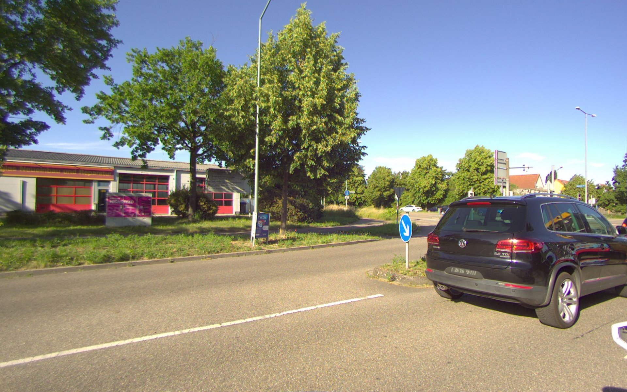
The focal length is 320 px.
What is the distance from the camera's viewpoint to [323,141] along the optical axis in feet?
39.5

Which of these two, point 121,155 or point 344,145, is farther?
point 121,155

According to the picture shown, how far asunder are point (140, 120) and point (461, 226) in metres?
16.9

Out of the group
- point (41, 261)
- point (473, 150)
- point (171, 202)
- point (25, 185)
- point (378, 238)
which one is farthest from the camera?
point (473, 150)

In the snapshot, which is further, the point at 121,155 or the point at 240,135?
the point at 121,155

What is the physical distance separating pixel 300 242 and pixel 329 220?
11.2 meters

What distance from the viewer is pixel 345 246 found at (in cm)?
1201

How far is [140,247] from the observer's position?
30.9 ft

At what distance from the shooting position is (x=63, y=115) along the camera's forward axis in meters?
10.3

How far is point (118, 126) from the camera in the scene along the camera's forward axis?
716 inches

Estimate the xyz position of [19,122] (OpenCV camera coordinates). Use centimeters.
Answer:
(-1418, -349, 1539)

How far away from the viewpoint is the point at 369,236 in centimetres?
1542

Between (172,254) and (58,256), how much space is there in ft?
8.70

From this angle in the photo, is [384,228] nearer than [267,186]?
Yes

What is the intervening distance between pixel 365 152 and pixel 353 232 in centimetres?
504

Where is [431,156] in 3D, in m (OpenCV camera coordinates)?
(25.09, -8.78, 69.73)

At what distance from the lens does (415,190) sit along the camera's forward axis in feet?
232

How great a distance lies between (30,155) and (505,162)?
4172cm

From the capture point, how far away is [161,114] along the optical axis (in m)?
16.0

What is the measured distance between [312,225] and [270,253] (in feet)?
36.2

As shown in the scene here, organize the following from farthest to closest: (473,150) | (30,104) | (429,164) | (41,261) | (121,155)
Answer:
(429,164) → (473,150) → (121,155) → (30,104) → (41,261)

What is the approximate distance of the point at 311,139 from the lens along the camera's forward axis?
1199cm

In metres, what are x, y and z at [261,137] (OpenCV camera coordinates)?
(-2.14, -2.31, 12.59)
